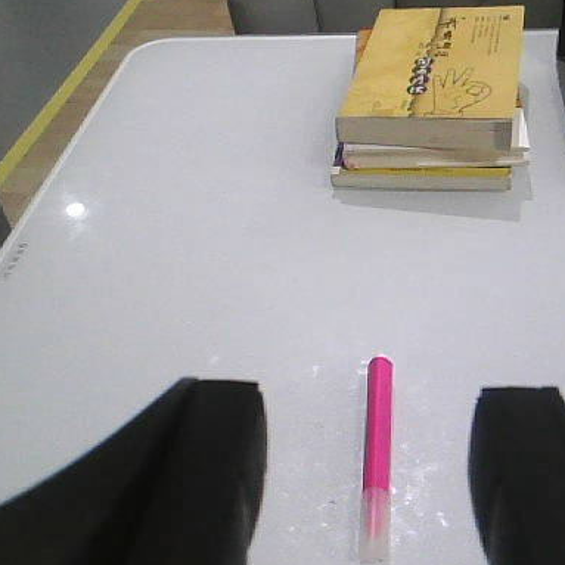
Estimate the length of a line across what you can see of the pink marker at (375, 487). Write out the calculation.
True size ≈ 12.6 cm
Edge pixels: (373, 563), (380, 356)
Apparent size = √((380 − 373)² + (563 − 356)²) = 207 px
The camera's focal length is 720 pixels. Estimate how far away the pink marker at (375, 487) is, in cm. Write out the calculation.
Depth = focal length × true size ÷ apparent size = 720 × 12.6 ÷ 207 = 43.8 cm
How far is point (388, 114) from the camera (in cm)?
59.3
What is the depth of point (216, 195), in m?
0.627
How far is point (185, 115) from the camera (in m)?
0.727
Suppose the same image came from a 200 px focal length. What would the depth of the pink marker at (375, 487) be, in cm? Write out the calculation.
Depth = focal length × true size ÷ apparent size = 200 × 12.6 ÷ 207 = 12.2 cm
